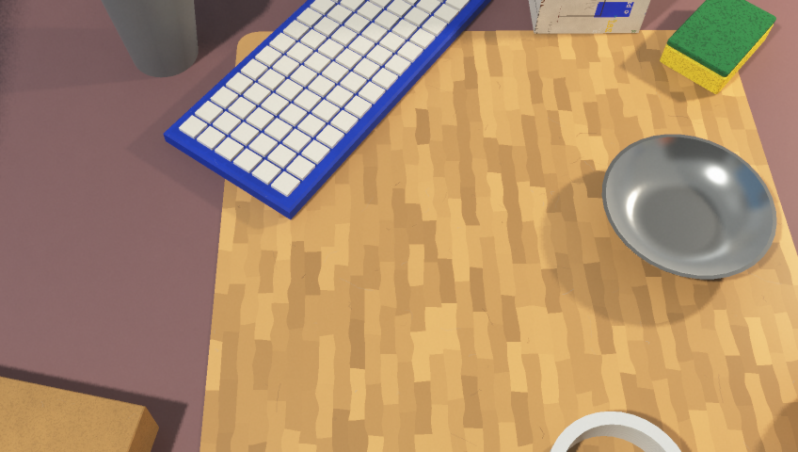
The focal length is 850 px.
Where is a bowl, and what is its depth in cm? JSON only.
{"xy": [689, 206], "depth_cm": 66.9}
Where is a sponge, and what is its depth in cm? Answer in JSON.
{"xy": [717, 41], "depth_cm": 73.1}
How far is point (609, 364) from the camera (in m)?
0.60
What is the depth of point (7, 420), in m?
0.53
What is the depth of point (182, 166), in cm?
68.2
